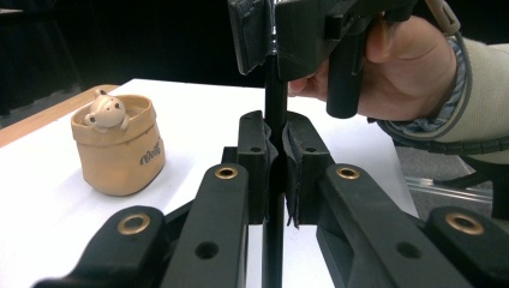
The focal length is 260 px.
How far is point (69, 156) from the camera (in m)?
0.33
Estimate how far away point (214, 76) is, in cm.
98.2
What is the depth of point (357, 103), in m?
0.20
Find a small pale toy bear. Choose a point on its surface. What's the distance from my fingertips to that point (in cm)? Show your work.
Where the fingertips would meet: pixel (277, 148), depth ≈ 11.2 cm
Small pale toy bear: pixel (105, 113), depth ≈ 21.5 cm
Forward = object depth − fingertip depth = 21.5 − 11.2 = 10.3 cm
Right of the fingertips ≈ -13.4 cm
Down from the fingertips ≈ -2.7 cm
Total distance = √(forward² + right² + down²) = √(10.3² + (-13.4)² + (-2.7)²) = 17.1 cm
